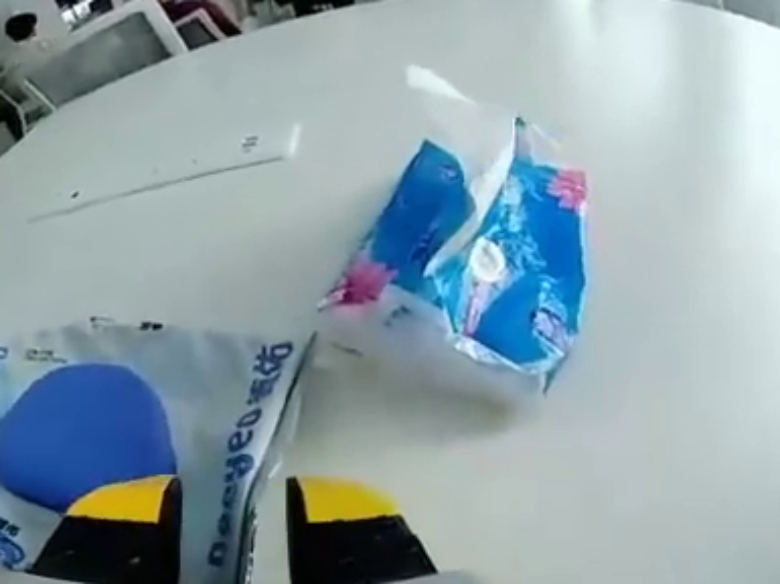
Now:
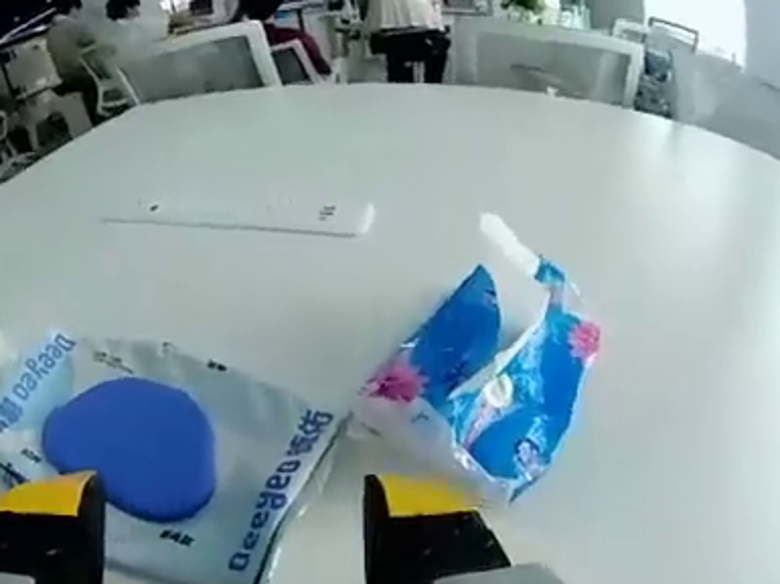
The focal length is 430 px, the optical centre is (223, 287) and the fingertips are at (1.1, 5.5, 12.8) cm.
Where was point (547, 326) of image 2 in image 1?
[520, 181]
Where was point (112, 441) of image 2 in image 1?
[57, 442]
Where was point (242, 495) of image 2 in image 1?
[207, 469]
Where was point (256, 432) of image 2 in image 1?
[208, 390]
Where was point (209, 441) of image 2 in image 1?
[159, 413]
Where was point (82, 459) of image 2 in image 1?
[29, 472]
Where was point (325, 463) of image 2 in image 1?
[291, 406]
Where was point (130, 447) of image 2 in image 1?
[77, 443]
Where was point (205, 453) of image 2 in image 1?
[157, 429]
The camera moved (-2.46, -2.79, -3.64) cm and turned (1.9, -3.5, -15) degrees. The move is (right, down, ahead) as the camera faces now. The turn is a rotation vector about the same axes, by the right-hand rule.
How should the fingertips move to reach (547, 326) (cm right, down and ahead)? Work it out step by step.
Match in image 1: (520, 181)
Lens distortion: too large to triangulate
Depth by eye ~ 19.3 cm
Right of the camera ~ 18.5 cm
Down from the camera ~ 2.3 cm
Offset = (right, down, depth) - fingertips = (18.5, 2.3, 19.3) - (1.1, 5.5, 12.8) = (17.4, -3.2, 6.5) cm
Would closing now pinch that exact spot? no
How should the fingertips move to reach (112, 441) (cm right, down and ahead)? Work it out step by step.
Match in image 1: (57, 442)
Lens distortion: too large to triangulate
Depth by eye ~ 22.6 cm
Right of the camera ~ -6.3 cm
Down from the camera ~ 8.7 cm
Offset = (right, down, depth) - fingertips = (-6.3, 8.7, 22.6) - (1.1, 5.5, 12.8) = (-7.4, 3.2, 9.8) cm
Would closing now pinch that exact spot? no
